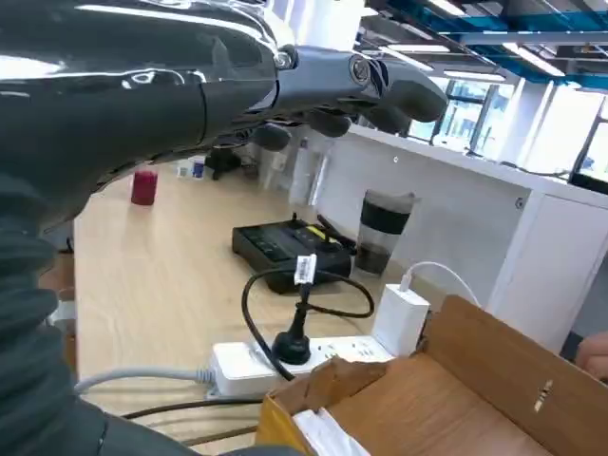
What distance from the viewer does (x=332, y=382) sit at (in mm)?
309

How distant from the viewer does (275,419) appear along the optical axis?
266mm

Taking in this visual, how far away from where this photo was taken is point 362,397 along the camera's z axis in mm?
327

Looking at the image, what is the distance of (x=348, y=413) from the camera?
312mm

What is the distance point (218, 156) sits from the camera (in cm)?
124.0

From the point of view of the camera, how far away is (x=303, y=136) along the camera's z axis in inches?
45.88

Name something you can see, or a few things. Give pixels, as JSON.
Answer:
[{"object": "box", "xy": [462, 399]}, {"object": "white power strip", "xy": [249, 371]}]
